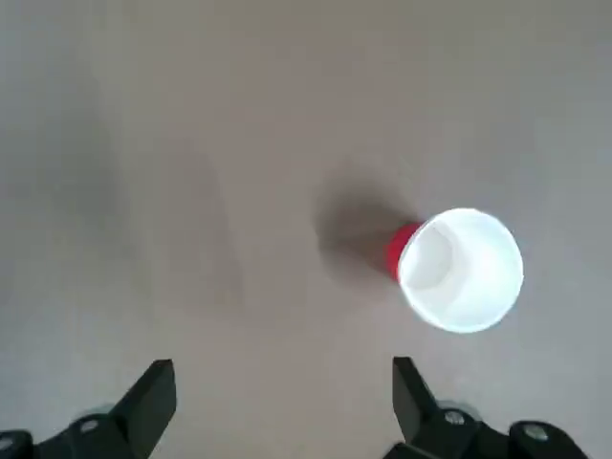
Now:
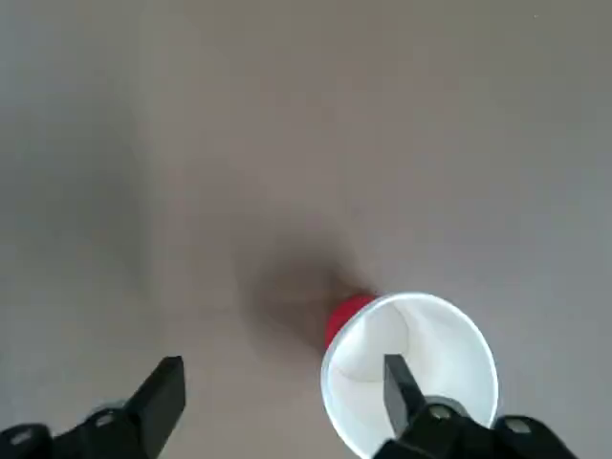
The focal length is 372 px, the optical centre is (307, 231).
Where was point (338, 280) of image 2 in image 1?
[387, 212]
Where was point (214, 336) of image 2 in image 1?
[298, 266]
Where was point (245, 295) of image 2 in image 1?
[317, 232]
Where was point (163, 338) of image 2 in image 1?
[259, 272]
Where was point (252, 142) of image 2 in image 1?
[305, 109]
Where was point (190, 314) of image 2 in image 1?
[277, 252]
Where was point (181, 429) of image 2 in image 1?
[283, 338]
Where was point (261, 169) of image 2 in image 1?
[315, 131]
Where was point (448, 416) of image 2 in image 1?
on the gripper
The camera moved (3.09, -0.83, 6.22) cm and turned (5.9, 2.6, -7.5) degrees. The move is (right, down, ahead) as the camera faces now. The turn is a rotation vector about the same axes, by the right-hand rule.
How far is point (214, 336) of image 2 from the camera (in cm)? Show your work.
Same point in image 1: (298, 266)
Lens distortion: small
Without the rotation = (298, 266) rotated by (-5.9, -2.6, 7.5) degrees = (274, 303)
Shift in x = 274 - 214 = 60 px
Pixels from centre = 274 - 307 = -33 px
Depth = (focal length × move right - pixels from centre × move ahead) / shift = (372 × 3.09 - (-33) × 6.22) / 60 = (1149.48 - (-205.26)) / 60 = 1354.74 / 60 = 22.6 cm
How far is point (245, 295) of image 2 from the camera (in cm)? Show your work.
Same point in image 1: (317, 232)
Lens distortion: small
Without the rotation = (317, 232) rotated by (-5.9, -2.6, 7.5) degrees = (297, 271)
Shift in x = 297 - 245 = 52 px
Pixels from centre = 297 - 307 = -10 px
Depth = (focal length × move right - pixels from centre × move ahead) / shift = (372 × 3.09 - (-10) × 6.22) / 52 = (1149.48 - (-62.2)) / 52 = 1211.68 / 52 = 23.3 cm
